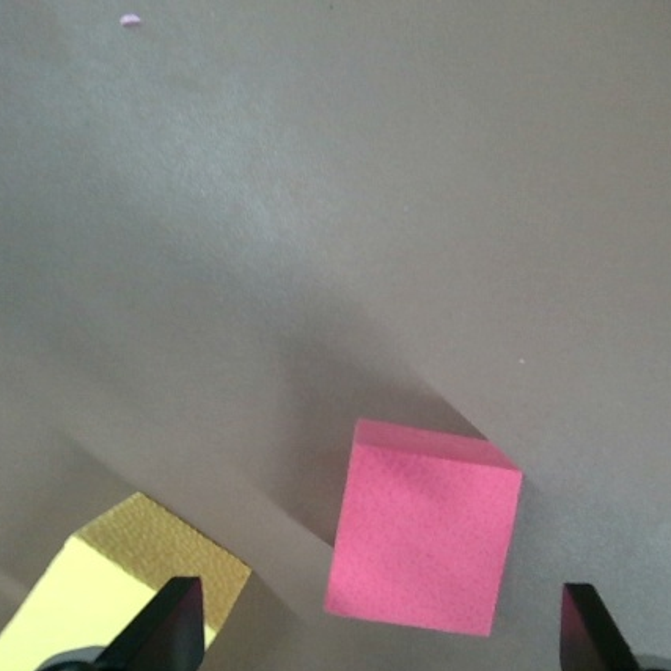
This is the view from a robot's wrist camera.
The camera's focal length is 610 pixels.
Which side edge of the image is the yellow block at [118, 558] not close to, left or right?
A: left B: right
B: right

Loading items starting from the right side of the image, is the pink block at [425, 530] loaded after or before the yellow block at [118, 558]?
A: after B: before
B: before

